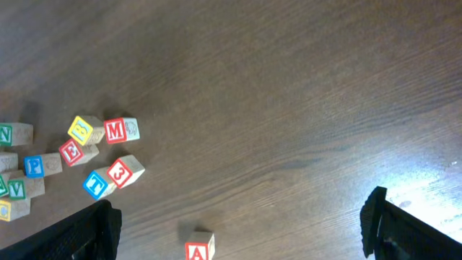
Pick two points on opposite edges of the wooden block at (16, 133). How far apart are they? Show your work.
True span ~ 3.3 cm
Edge pixels: (16, 123), (16, 145)
Span in the image = 145 - 123 = 22 px
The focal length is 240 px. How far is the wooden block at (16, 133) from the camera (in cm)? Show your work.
Depth = focal length * true span / span in the image = 240 * 3.3 / 22 = 36.0 cm
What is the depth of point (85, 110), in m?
0.35
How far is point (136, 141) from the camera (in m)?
0.34
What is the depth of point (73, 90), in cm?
35.2
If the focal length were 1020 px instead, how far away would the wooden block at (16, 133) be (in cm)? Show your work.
Depth = focal length * true span / span in the image = 1020 * 3.3 / 22 = 153.0 cm
